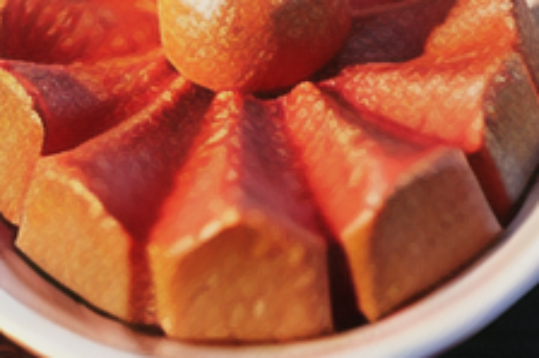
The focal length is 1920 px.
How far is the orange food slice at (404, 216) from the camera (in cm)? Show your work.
Edges: (303, 82), (409, 299)
Actual size: about 4.4 cm
Size in the image = sqrt((409 - 303)^2 + (299 - 82)^2) = 242 px
Distance from the camera = focal length * actual size / size in the image = 1920 * 4.4 / 242 = 34.9 cm
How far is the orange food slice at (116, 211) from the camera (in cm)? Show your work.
Edges: (178, 78), (117, 319)
Actual size: about 4.8 cm
Size in the image = sqrt((178 - 117)^2 + (319 - 78)^2) = 249 px
Distance from the camera = focal length * actual size / size in the image = 1920 * 4.8 / 249 = 37.0 cm
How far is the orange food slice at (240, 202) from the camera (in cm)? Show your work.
Edges: (240, 94), (240, 340)
Actual size: about 4.5 cm
Size in the image = 340 - 94 = 246 px
Distance from the camera = focal length * actual size / size in the image = 1920 * 4.5 / 246 = 35.1 cm
